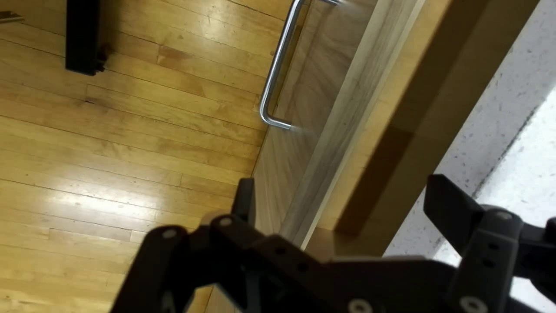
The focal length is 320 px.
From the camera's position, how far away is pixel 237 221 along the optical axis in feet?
0.382

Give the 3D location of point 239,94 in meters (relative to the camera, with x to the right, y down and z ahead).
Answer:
(-0.134, -0.202, 1.044)

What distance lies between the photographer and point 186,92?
1.032 meters

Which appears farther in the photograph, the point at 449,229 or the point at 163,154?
the point at 163,154

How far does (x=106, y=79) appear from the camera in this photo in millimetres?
991

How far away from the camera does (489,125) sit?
6.57 inches

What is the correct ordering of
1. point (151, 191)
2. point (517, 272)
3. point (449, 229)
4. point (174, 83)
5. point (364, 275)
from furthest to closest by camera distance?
point (151, 191), point (174, 83), point (449, 229), point (517, 272), point (364, 275)

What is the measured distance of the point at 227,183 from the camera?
3.920 ft

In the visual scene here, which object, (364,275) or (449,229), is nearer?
(364,275)

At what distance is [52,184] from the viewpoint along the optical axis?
3.724 feet

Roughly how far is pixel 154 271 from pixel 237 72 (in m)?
0.975

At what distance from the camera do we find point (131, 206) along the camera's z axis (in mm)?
1216

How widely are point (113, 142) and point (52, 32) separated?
0.361 metres

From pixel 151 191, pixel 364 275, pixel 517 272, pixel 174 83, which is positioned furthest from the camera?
pixel 151 191

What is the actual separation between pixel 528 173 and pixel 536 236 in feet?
0.208

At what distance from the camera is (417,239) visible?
194 mm

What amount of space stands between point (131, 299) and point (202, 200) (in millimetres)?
1180

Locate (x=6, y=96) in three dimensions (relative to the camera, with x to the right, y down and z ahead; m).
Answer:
(-0.843, -0.186, 0.982)

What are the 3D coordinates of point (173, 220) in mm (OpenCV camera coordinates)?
(-421, 252, 1262)

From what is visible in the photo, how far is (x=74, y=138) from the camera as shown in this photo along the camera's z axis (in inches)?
41.99

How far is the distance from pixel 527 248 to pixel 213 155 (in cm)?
107.8

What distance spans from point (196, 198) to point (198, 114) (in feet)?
1.128

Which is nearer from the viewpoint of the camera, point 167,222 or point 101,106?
point 101,106
